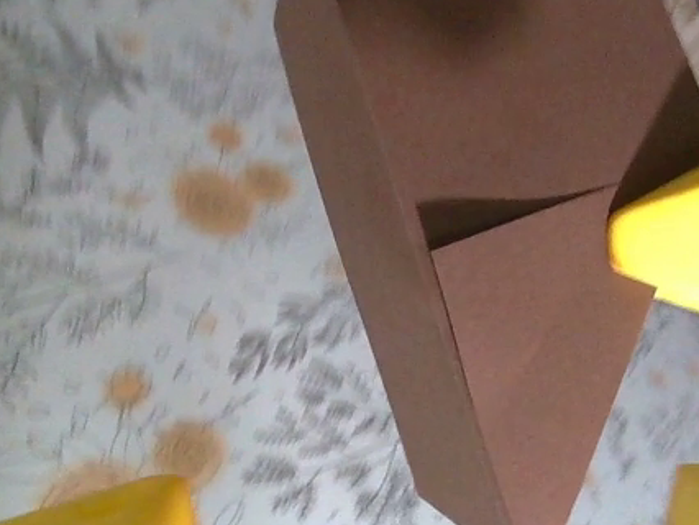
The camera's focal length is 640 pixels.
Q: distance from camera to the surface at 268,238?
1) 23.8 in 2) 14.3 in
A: 2)
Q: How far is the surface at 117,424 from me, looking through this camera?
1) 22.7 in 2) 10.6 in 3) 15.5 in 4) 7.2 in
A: 2)
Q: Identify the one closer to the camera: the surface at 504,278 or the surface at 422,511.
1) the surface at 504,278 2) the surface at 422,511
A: 1)
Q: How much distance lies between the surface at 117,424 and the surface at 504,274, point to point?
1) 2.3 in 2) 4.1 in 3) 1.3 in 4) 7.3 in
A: 4)
